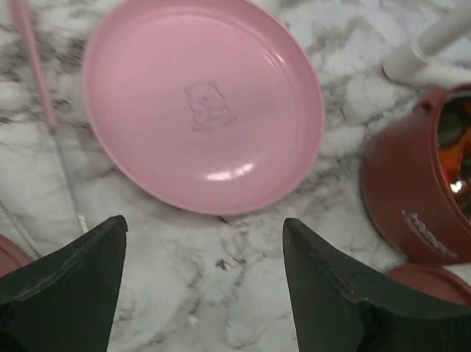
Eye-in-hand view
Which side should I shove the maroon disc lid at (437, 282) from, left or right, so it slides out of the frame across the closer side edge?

left

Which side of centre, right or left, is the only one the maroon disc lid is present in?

right

